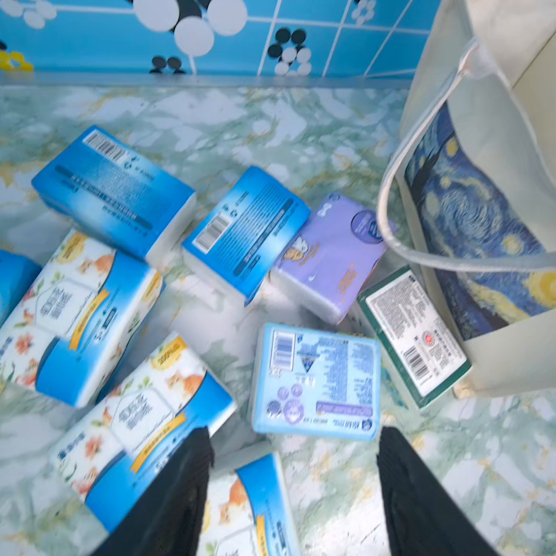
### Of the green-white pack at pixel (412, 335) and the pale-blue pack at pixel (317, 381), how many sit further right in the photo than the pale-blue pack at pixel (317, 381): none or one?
one

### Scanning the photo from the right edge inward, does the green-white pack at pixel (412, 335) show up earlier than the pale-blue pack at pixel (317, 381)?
yes

